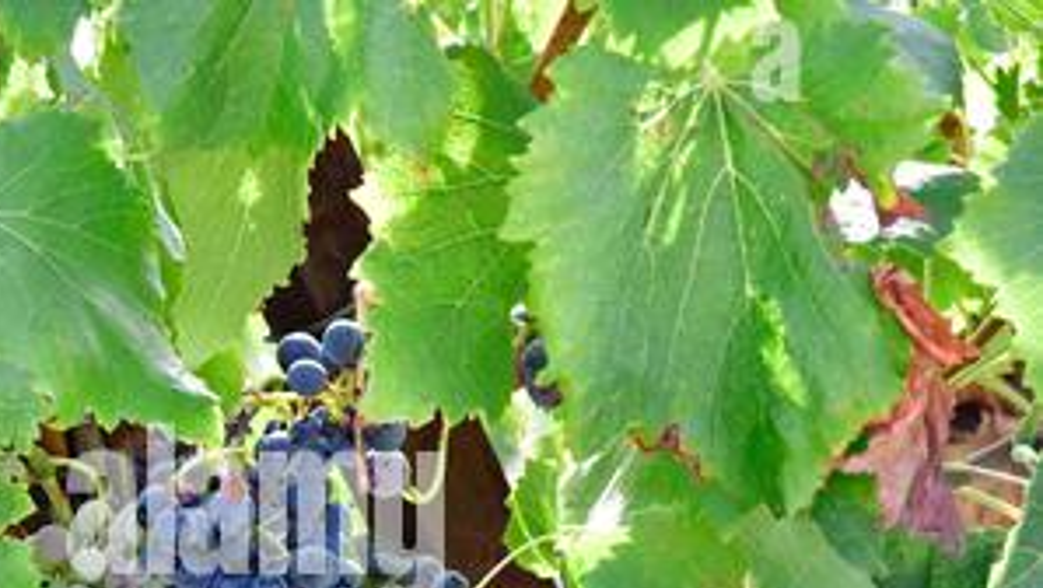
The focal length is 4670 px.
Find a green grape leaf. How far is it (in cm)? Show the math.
Location: (694, 281)
Endpoints: (558, 64), (820, 481)
Span in the image = √((820 - 558)² + (481 - 64)²) = 492 px
Physical span ≈ 16.3 cm
Depth = focal length × physical span / span in the image = 4670 × 16.3 / 492 = 154.7 cm
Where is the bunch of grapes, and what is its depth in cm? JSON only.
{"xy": [278, 579], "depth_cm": 167.7}
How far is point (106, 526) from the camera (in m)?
1.709
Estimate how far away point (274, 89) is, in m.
1.614
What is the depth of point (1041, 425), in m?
1.675
